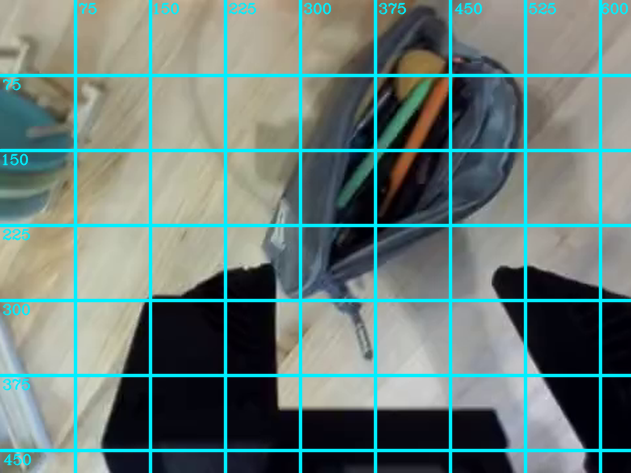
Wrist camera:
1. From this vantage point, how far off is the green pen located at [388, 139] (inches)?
~14.1 inches
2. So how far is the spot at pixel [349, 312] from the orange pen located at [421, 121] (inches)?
~5.8 inches
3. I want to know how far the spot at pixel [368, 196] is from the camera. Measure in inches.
~14.8 inches
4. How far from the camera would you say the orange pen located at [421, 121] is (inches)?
~13.7 inches
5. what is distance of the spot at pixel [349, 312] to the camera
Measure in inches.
~13.9 inches
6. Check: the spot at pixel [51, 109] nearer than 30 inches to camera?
yes
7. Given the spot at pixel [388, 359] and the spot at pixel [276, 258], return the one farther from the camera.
the spot at pixel [388, 359]
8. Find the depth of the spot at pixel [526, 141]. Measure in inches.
~15.5 inches
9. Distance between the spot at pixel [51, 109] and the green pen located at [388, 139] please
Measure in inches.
~11.2 inches
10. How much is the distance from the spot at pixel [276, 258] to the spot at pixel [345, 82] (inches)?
~6.0 inches
